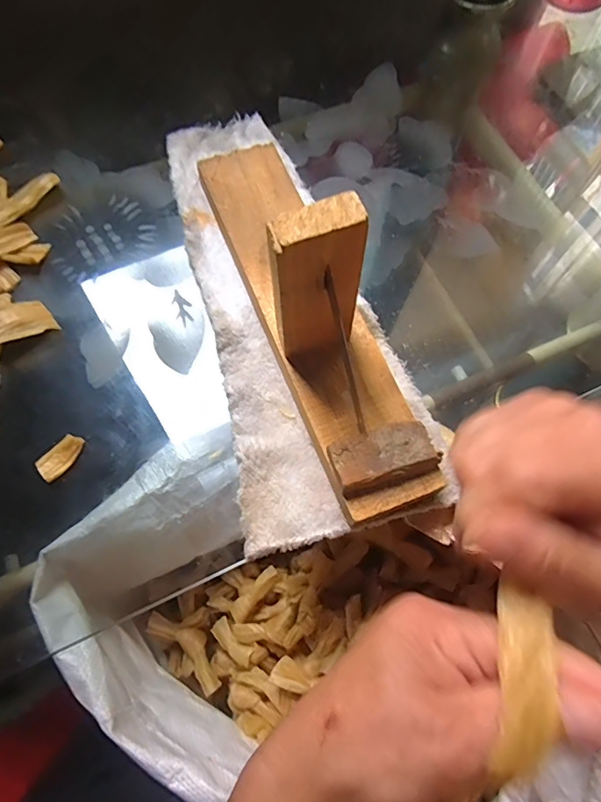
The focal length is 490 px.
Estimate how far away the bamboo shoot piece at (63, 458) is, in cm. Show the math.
Endpoints: (40, 476), (83, 438)
Physical size ≈ 3.4 cm
Apparent size = √((83 - 40)² + (476 - 438)²) = 57 px
Depth = focal length × physical size / apparent size = 490 × 3.4 / 57 = 29.2 cm
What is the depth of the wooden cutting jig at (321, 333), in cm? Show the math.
Endpoints: (260, 145), (415, 504)
Physical size ≈ 22.2 cm
Apparent size = √((415 - 260)² + (504 - 145)²) = 391 px
Depth = focal length × physical size / apparent size = 490 × 22.2 / 391 = 27.8 cm
